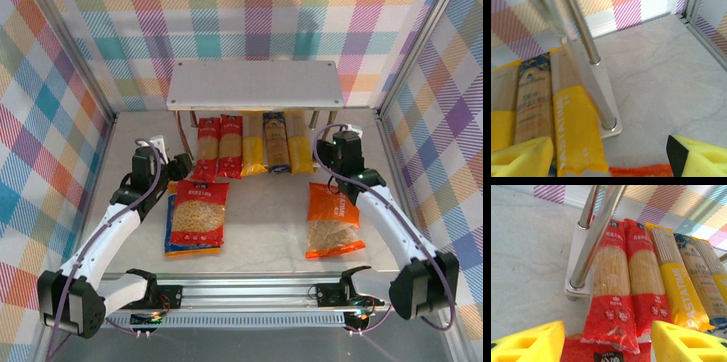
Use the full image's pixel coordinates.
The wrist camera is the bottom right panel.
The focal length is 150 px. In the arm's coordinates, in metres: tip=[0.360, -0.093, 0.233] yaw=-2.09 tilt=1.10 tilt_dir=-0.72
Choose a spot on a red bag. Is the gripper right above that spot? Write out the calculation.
Red bag: at (606, 355)
Going straight down, the gripper lands at: (573, 352)
Error right in the picture ≈ 0.049 m
Error up in the picture ≈ -0.003 m
Picture right, in the arm's axes = (cos(yaw), sin(yaw)) = (cos(-2.09), sin(-2.09)) = (-0.496, -0.868)
Picture up, in the arm's axes = (-sin(yaw), cos(yaw)) = (0.868, -0.496)
Move = error right × picture right + error up × picture up = 0.049 × (-0.496, -0.868) + (-0.003) × (0.868, -0.496) = (-0.027, -0.041) m
New position = tip + move = (0.360, -0.093) + (-0.027, -0.041) = (0.333, -0.134) m
Distance to move = √((-0.027)² + (-0.041)²) = 0.049 m
Lined up (within 0.02 m)? 0.049 ≥ 0.02, so no
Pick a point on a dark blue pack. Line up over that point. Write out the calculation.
Dark blue pack: at (699, 279)
Going straight down, the gripper lands at: (573, 352)
Error right in the picture ≈ 0.288 m
Error up in the picture ≈ 0.167 m
Picture right, in the arm's axes = (cos(yaw), sin(yaw)) = (cos(-2.09), sin(-2.09)) = (-0.496, -0.868)
Picture up, in the arm's axes = (-sin(yaw), cos(yaw)) = (0.868, -0.496)
Move = error right × picture right + error up × picture up = 0.288 × (-0.496, -0.868) + 0.167 × (0.868, -0.496) = (0.002, -0.333) m
New position = tip + move = (0.360, -0.093) + (0.002, -0.333) = (0.362, -0.426) m
Distance to move = √(0.002² + (-0.333)²) = 0.333 m
Lined up already (within 0.02 m)? 0.333 ≥ 0.02, so no
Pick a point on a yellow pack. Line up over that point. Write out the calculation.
Yellow pack: at (677, 285)
Going straight down, the gripper lands at: (573, 352)
Error right in the picture ≈ 0.203 m
Error up in the picture ≈ 0.131 m
Picture right, in the arm's axes = (cos(yaw), sin(yaw)) = (cos(-2.09), sin(-2.09)) = (-0.496, -0.868)
Picture up, in the arm's axes = (-sin(yaw), cos(yaw)) = (0.868, -0.496)
Move = error right × picture right + error up × picture up = 0.203 × (-0.496, -0.868) + 0.131 × (0.868, -0.496) = (0.013, -0.241) m
New position = tip + move = (0.360, -0.093) + (0.013, -0.241) = (0.373, -0.334) m
Distance to move = √(0.013² + (-0.241)²) = 0.241 m
Lined up already (within 0.02 m)? 0.241 ≥ 0.02, so no
